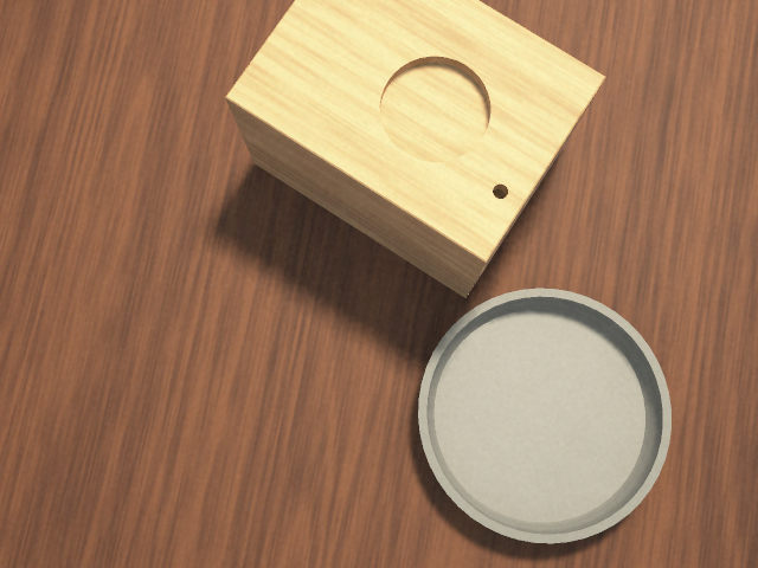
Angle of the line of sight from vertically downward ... 10°
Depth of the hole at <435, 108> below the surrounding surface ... 0.5 cm
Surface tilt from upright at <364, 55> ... 90°
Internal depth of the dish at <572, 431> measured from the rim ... 1.1 cm
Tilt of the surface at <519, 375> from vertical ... 90°
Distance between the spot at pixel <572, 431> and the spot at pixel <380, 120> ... 14.1 cm
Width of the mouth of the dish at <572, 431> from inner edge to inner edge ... 8.7 cm
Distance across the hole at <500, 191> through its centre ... 0.5 cm
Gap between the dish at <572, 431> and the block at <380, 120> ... 0.6 cm
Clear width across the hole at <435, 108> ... 3.6 cm
